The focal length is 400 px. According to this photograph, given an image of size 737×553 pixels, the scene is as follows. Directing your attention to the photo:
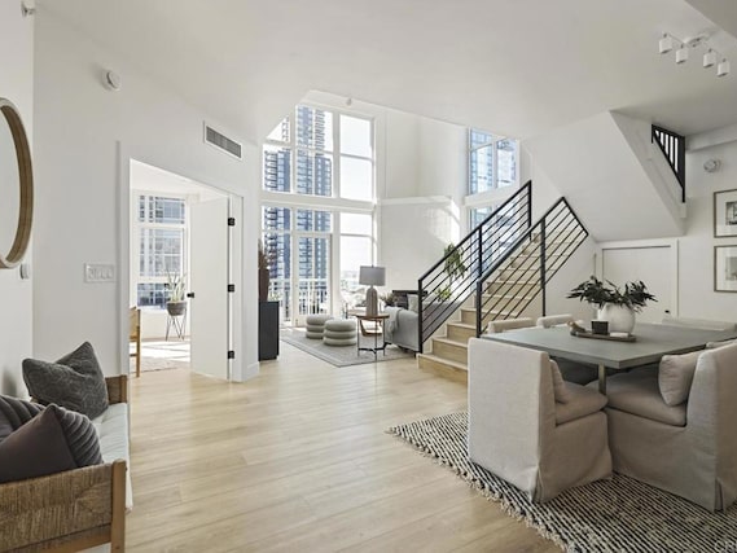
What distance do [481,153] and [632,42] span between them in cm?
639

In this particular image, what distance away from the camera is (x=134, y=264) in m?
7.19

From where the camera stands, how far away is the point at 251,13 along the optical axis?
7.75 ft

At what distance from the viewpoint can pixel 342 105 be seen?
31.3 ft

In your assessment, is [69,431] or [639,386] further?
[639,386]

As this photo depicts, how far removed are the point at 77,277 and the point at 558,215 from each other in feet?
17.9

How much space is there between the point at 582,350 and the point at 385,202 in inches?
310

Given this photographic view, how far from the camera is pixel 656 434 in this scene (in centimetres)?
234

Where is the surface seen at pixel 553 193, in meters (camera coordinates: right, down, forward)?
(2.99, -1.34, 6.60)

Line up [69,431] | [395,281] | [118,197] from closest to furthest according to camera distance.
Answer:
[69,431], [118,197], [395,281]

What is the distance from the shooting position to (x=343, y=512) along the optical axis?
2.10 meters

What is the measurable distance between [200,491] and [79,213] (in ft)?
6.41

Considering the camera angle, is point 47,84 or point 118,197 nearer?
point 47,84

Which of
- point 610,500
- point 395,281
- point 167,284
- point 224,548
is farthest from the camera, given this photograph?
point 395,281

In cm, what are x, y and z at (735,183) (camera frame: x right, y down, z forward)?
(394, -100, 447)

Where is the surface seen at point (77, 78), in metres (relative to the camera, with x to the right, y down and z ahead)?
(-1.91, -1.30, 2.53)

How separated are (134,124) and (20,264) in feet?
4.89

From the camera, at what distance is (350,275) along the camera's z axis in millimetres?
9802

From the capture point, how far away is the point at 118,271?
9.28 feet

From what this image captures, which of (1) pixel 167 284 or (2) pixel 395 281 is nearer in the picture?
(1) pixel 167 284

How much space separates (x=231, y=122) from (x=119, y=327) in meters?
2.47

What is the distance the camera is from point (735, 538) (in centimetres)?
192

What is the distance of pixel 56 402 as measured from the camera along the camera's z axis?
1.93 metres
